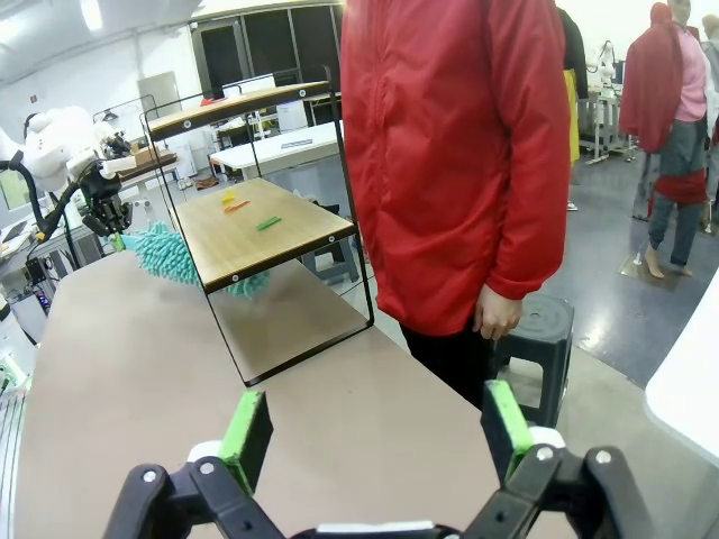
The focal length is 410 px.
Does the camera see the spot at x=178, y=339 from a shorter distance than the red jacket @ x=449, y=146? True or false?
false
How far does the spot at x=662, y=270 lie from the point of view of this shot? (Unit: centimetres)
about 183.2 cm
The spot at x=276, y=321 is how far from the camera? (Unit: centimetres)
about 64.0 cm
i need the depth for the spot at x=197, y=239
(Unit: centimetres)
about 56.2 cm
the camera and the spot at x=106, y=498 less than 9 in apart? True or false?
false
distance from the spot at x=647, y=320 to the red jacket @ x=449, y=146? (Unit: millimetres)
about 1654 mm
